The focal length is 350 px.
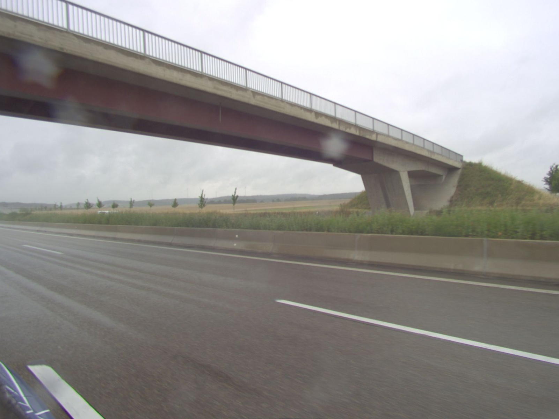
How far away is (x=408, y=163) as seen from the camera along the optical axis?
32.7m

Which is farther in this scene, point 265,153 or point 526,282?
point 265,153

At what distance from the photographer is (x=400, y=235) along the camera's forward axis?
957 centimetres

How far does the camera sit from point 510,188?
34.7m

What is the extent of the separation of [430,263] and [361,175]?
1019 inches

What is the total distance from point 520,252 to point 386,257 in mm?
3183

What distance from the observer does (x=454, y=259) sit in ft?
27.6

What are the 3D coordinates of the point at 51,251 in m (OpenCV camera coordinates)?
(-9.53, 1.72, 14.93)

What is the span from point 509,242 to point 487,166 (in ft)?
124

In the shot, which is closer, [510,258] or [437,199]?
[510,258]

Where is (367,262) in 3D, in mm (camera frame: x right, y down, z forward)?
(2553, 1500, 10011)

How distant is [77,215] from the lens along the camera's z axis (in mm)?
32068

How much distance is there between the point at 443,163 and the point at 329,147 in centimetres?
2018

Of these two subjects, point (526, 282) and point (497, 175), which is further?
point (497, 175)

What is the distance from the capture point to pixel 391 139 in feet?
89.7

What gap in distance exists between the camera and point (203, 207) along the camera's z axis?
64707 mm

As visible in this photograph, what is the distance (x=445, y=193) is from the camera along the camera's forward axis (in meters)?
37.5

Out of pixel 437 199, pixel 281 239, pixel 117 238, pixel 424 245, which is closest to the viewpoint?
pixel 424 245

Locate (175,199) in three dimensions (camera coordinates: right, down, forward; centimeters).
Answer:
(-2097, -186, 7106)

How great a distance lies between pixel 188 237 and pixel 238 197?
41.3m

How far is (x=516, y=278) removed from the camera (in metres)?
7.61

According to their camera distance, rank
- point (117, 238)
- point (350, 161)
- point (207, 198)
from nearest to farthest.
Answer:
point (117, 238) → point (350, 161) → point (207, 198)

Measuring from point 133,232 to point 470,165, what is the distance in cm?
3679
